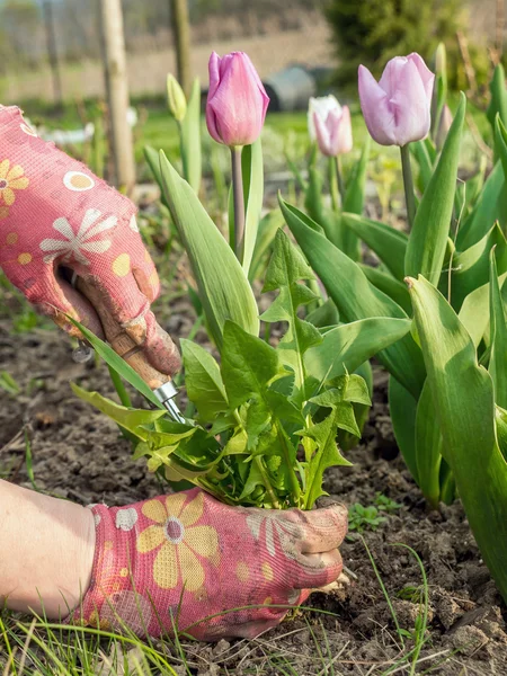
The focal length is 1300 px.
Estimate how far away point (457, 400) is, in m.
0.763
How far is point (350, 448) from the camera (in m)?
1.033
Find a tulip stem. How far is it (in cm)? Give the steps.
Location: (238, 202)
Edges: (237, 145), (240, 261)
Size in the image = √((240 - 237)² + (261 - 145)²) = 116 px
Physical size ≈ 7.9 cm
Distance from the camera = focal length · physical size / size in the image = 1300 · 7.9 / 116 = 88.5 cm
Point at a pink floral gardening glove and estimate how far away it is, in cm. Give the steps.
Location: (207, 565)
Edges: (92, 578), (338, 551)
Size in the image = √((338 - 92)² + (578 - 551)²) = 247 px
Physical size ≈ 15.4 cm
Distance from the camera = focal length · physical size / size in the image = 1300 · 15.4 / 247 = 81.1 cm
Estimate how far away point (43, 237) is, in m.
0.819
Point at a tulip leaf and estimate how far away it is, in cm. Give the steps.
Location: (356, 295)
Edges: (279, 198), (421, 385)
Size in the image = √((421 - 279)² + (385 - 198)²) = 235 px
Physical size ≈ 15.4 cm
Distance from the camera = focal length · physical size / size in the image = 1300 · 15.4 / 235 = 85.2 cm
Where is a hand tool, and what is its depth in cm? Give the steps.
Location: (127, 350)
Edges: (71, 277), (186, 421)
Size in the image = √((186 - 71)² + (421 - 277)²) = 184 px
Physical size ≈ 12.0 cm
Distance from the camera = focal length · physical size / size in the image = 1300 · 12.0 / 184 = 84.8 cm
